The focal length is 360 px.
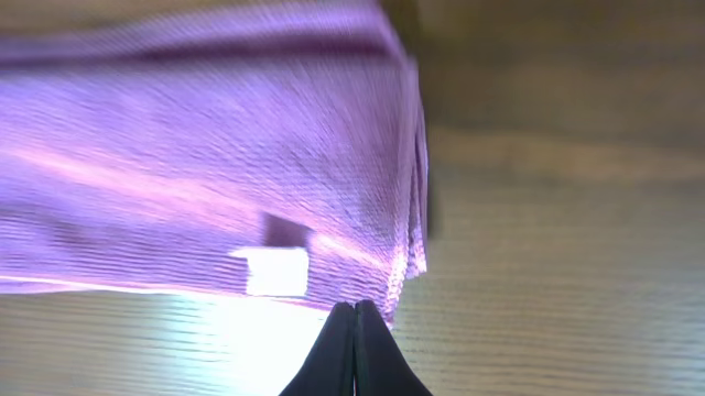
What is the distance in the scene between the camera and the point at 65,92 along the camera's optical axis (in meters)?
0.147

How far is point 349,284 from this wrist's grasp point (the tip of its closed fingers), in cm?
6.4

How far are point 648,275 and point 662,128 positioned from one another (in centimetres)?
6.2

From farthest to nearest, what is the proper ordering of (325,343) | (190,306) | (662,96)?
(190,306) → (662,96) → (325,343)

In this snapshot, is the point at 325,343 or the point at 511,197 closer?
the point at 325,343

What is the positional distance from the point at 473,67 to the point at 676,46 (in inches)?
2.81

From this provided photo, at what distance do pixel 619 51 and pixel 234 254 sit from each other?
17.3cm

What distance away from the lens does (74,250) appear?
0.165 metres

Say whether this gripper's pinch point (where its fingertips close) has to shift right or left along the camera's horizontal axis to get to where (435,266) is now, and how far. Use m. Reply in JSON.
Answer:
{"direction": "right", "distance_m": 0.038}

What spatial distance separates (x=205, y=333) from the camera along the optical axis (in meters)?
0.173

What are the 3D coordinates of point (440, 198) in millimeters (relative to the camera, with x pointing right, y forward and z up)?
(38, 148, -1)

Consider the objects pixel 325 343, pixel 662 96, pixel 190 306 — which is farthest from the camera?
pixel 190 306

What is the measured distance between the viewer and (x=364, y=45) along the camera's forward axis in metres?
0.134

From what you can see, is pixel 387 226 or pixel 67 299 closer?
pixel 387 226

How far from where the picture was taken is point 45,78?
0.480 feet

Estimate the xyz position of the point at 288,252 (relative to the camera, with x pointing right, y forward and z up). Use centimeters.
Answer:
(-2.7, 15.7, -2.5)

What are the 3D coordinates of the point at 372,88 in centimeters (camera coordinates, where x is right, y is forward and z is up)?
(0.9, 13.7, 4.1)

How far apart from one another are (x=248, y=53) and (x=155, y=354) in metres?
0.153

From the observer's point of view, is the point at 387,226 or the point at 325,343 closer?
the point at 325,343

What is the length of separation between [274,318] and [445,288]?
0.080 metres

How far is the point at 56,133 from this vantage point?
0.151 metres

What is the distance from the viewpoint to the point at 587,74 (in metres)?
0.132

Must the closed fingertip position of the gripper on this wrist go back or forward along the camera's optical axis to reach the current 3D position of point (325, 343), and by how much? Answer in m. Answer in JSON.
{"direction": "back", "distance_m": 0.026}

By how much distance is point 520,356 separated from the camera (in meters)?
0.164

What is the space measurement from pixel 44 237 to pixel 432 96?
18.5 cm

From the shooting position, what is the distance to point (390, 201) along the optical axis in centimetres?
14.8

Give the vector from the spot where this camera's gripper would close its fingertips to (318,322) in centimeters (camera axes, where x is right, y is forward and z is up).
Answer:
(-1.4, 7.2, -2.4)
